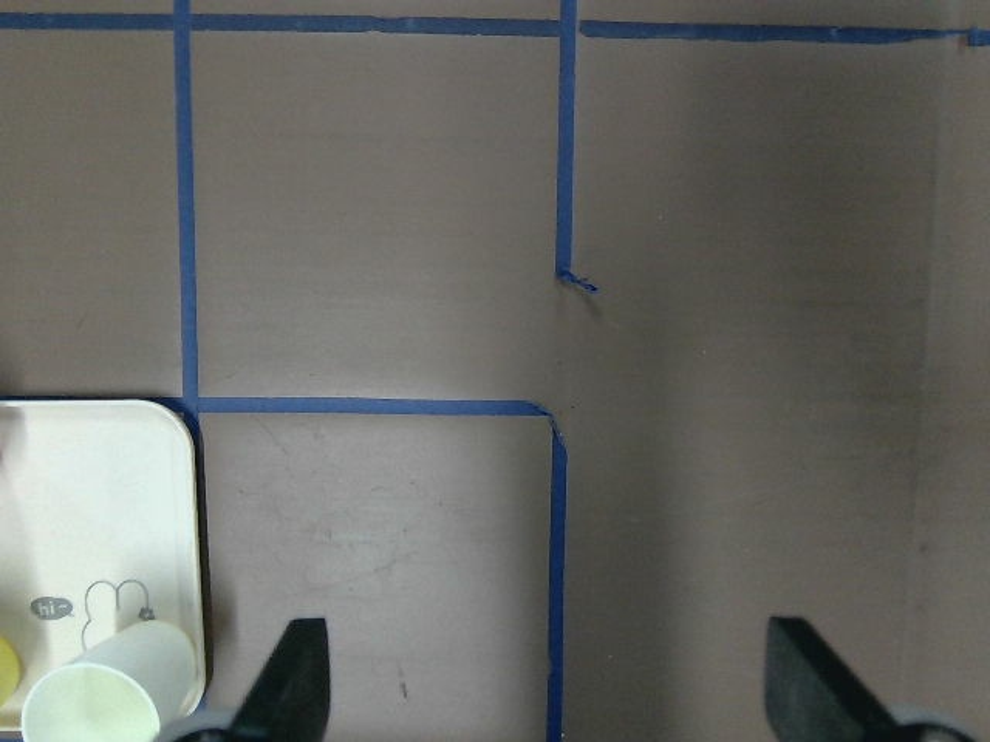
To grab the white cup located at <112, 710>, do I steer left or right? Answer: left
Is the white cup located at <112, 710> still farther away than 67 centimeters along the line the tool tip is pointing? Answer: nope
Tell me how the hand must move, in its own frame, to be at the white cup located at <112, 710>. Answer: left 26.5 centimeters / down 19.4 centimeters / forward 28.0 centimeters
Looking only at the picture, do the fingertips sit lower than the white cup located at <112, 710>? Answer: nope
